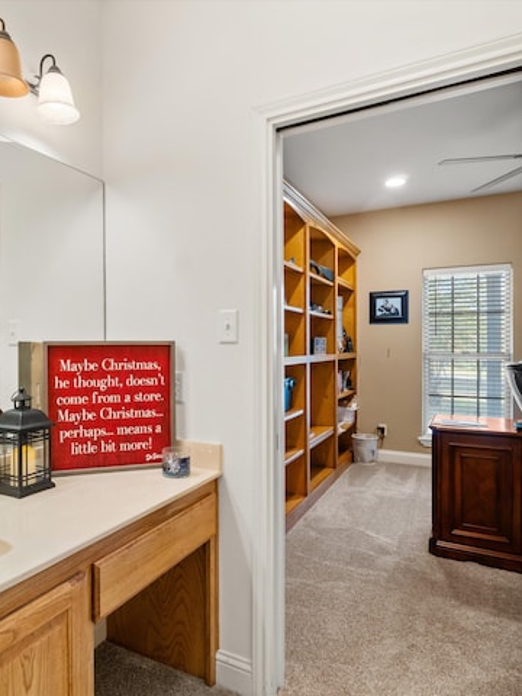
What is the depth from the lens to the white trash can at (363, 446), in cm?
480.9
